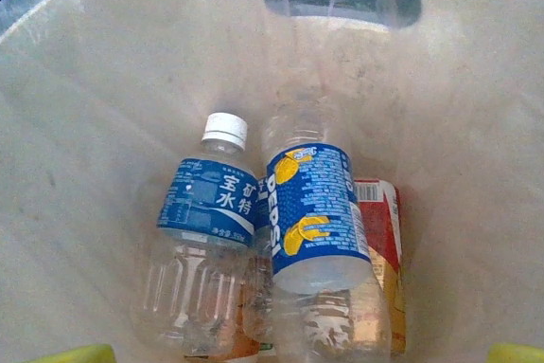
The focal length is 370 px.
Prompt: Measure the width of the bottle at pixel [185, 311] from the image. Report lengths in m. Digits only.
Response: 0.061

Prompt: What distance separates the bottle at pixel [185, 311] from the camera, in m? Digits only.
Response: 0.228

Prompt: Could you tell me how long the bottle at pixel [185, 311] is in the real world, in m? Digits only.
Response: 0.160

